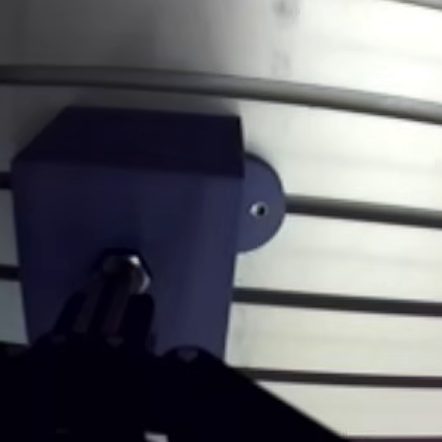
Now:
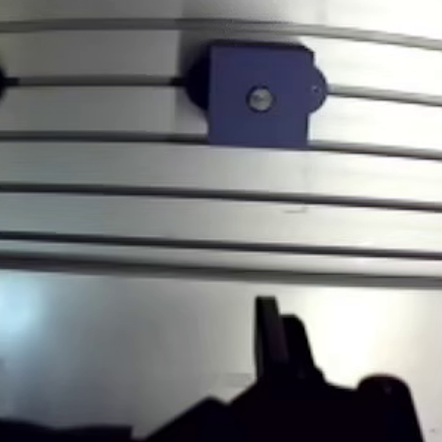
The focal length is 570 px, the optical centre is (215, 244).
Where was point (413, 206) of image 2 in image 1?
[415, 378]
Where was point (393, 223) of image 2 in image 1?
[380, 404]
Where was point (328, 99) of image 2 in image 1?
[286, 222]
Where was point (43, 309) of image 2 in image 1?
out of view
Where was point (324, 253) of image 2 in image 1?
hidden
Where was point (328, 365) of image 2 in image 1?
out of view
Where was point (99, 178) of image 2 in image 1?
out of view
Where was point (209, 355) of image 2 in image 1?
out of view
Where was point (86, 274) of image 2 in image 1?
out of view
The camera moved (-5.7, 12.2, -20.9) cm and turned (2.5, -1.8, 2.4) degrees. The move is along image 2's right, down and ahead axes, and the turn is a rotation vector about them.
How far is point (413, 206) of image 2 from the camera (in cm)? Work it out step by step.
Match in image 1: (415, 378)
Lens distortion: too large to triangulate
Depth by eye: about 51.0 cm
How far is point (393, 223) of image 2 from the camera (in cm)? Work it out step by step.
Match in image 1: (380, 404)
Lens distortion: too large to triangulate
Depth by eye: about 51.3 cm
